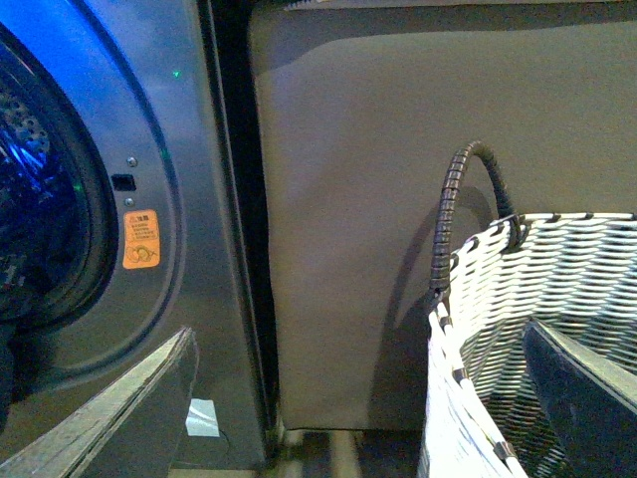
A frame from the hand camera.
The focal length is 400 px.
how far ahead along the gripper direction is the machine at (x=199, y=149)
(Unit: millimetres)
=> 239 mm or so.
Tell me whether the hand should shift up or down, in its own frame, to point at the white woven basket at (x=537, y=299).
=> It's down.
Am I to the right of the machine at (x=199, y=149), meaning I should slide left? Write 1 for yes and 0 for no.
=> 1
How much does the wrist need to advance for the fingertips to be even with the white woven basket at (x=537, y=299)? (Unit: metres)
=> I'd say 0.242 m.
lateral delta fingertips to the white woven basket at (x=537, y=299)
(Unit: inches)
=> That's 8.4 in right.
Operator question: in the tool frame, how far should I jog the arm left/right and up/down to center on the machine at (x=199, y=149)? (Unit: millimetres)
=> It's 105 mm left and 25 mm down in the gripper's frame.
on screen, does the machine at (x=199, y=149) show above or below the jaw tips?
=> The machine at (x=199, y=149) appears above the jaw tips in the shot.
